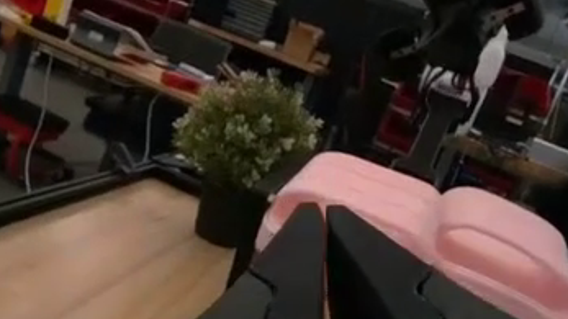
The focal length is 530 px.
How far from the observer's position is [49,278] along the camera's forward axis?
46.5 cm

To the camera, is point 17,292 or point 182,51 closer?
point 17,292

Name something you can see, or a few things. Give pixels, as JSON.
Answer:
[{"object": "slides", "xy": [470, 251]}]

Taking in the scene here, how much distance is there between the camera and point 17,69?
2.748m

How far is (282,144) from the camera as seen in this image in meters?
0.607

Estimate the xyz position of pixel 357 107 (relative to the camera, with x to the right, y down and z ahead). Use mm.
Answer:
(591, -424, 4262)

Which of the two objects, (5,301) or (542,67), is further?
(542,67)

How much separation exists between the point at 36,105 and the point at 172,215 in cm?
231.9

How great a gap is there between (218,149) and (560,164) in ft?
6.908

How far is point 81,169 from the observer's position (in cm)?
280.9

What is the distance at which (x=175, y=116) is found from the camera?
2436 mm

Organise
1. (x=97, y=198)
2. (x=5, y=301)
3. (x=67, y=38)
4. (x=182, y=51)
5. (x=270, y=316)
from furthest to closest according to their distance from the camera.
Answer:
1. (x=182, y=51)
2. (x=67, y=38)
3. (x=97, y=198)
4. (x=5, y=301)
5. (x=270, y=316)

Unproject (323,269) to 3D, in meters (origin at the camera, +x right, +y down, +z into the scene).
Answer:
(0.006, 0.016, 0.078)

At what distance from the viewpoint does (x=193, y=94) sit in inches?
85.60

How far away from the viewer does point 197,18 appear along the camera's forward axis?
4787 millimetres

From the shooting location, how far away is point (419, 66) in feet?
2.143

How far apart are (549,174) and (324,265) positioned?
2444mm

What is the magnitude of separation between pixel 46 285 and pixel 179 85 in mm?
1740
